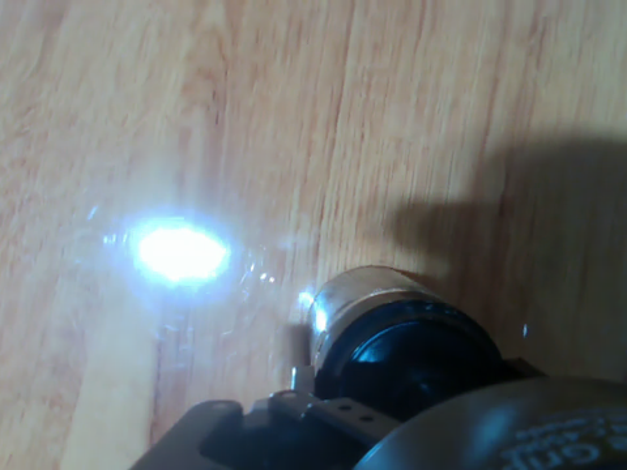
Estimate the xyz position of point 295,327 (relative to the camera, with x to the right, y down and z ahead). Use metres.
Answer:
(-0.009, 0.048, 0.306)

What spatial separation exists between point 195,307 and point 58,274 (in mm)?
71

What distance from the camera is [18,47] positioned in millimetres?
299

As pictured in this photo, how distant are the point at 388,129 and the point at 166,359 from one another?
165mm

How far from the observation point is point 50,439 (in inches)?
11.69

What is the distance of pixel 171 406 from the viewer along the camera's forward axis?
301 millimetres

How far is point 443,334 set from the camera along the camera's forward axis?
183mm

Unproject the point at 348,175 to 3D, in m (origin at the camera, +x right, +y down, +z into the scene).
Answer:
(0.018, -0.031, 0.309)

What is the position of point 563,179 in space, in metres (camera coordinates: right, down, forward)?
(0.133, -0.029, 0.316)

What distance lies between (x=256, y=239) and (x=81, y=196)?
0.300 ft

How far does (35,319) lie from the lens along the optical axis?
11.72 inches

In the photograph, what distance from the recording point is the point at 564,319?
0.315 m

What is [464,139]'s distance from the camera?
313mm

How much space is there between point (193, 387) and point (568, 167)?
22.8cm

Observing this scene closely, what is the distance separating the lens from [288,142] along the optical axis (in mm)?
307

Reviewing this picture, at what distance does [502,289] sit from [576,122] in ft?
0.320

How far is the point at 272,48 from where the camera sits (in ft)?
1.007

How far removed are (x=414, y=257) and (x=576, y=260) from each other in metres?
0.087
